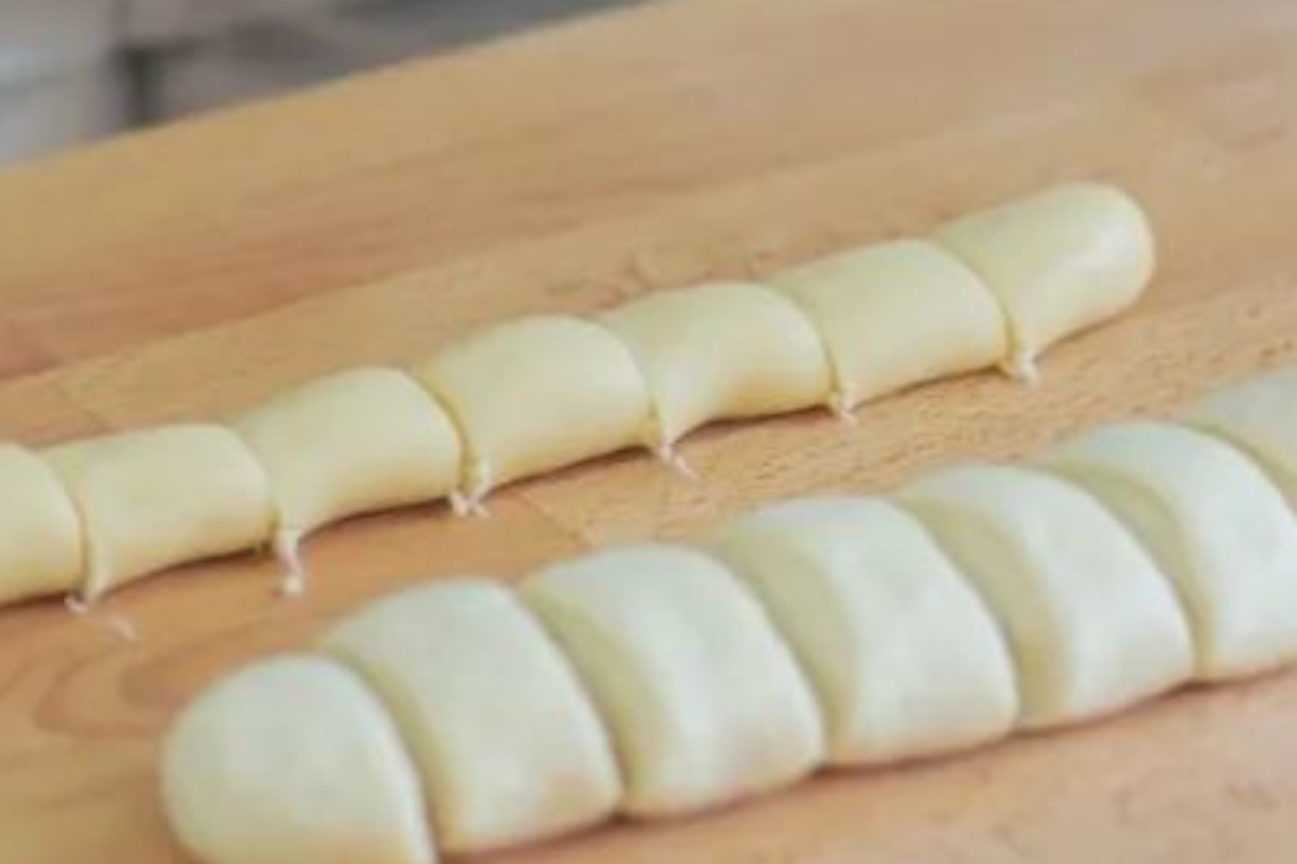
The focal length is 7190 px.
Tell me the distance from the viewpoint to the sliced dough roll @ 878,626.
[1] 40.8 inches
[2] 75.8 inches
1
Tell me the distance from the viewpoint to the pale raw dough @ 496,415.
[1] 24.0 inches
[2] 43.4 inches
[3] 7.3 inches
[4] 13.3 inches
2
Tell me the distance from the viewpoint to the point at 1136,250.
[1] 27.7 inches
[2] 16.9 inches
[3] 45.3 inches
3
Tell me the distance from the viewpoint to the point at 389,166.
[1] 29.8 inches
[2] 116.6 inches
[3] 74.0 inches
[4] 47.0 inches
4
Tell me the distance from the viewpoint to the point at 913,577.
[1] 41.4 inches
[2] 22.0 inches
1
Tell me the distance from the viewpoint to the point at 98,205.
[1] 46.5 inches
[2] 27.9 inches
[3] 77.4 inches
1
